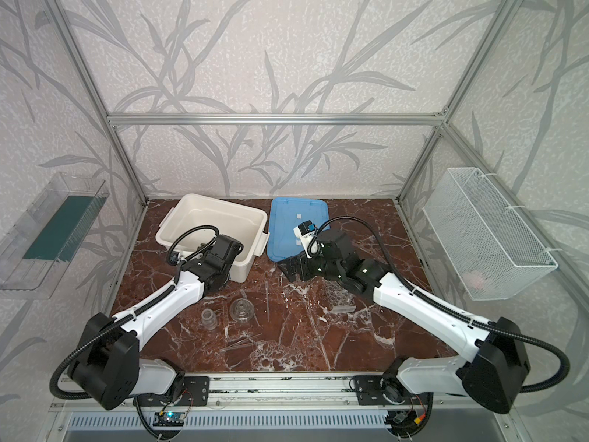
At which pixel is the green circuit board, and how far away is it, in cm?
(158, 417), 71.1 cm
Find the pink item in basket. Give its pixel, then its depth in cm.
(475, 279), 73.9 cm
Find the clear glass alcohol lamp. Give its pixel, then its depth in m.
(242, 310), 0.847 m
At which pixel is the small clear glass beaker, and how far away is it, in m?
(208, 318), 0.812 m
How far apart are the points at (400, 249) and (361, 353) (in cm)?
45.6
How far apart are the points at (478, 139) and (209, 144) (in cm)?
91.7
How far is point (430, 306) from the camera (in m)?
0.47
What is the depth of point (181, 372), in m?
0.66
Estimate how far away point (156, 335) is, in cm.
85.9
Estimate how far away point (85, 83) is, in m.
0.85
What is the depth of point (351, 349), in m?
0.83
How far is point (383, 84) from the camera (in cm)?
89.8
